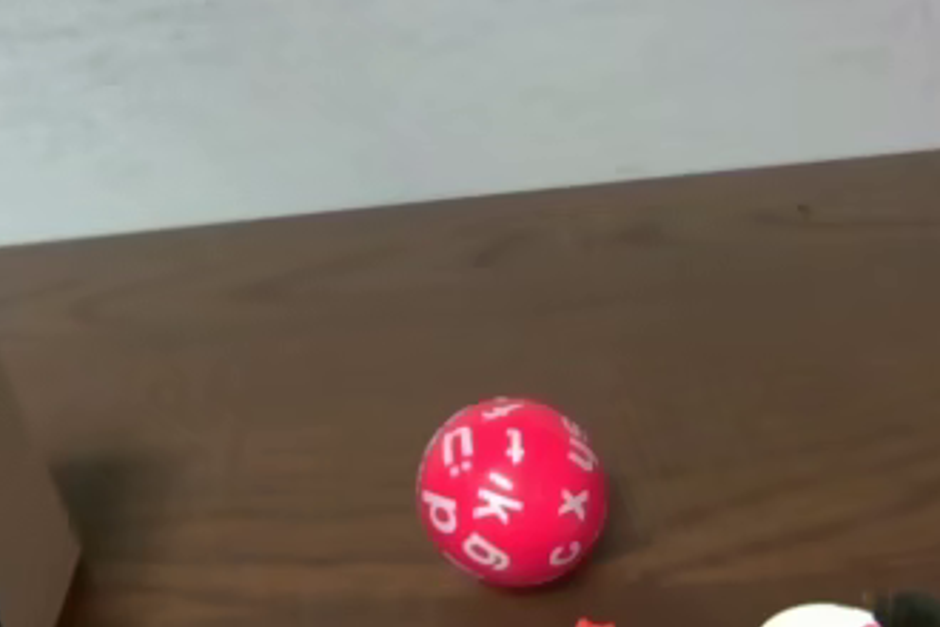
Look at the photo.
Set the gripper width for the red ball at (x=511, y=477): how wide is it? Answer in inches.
2.3 inches
